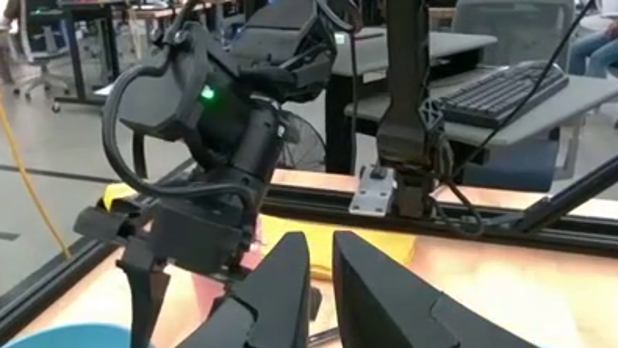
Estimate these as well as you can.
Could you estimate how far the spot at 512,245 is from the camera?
0.67 m.
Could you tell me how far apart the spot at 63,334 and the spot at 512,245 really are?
0.53 m.
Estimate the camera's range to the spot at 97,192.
2.89 m.
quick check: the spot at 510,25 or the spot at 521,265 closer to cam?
The spot at 521,265.
